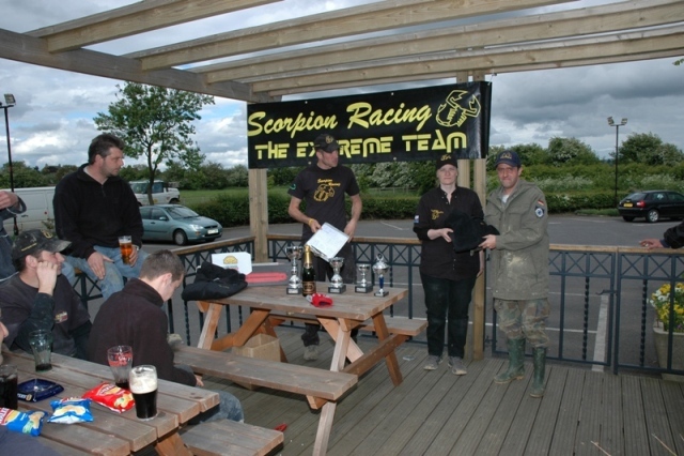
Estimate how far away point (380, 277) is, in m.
3.29
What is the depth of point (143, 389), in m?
1.57
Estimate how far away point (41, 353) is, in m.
1.92
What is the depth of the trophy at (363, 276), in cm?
345.5
